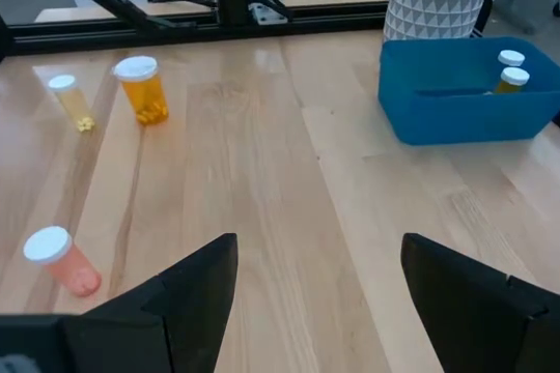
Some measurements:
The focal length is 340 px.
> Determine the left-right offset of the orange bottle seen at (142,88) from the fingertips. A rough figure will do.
17 centimetres left
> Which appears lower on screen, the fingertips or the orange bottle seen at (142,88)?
The fingertips
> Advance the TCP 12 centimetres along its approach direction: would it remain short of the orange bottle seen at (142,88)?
Yep
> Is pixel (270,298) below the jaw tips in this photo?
Yep
